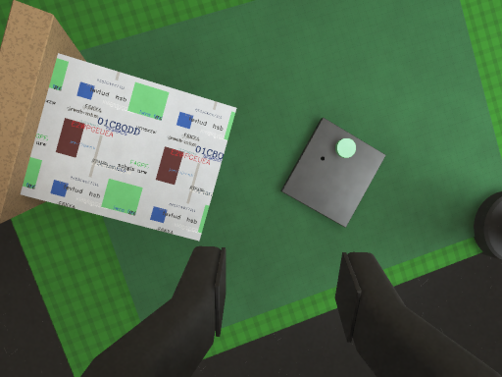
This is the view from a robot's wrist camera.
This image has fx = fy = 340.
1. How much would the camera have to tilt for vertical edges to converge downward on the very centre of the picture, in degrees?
6
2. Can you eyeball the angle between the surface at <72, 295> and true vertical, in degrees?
90
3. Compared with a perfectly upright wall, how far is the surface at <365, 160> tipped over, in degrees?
90
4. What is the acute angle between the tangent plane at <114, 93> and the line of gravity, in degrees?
90
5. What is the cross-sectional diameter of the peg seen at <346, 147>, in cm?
2
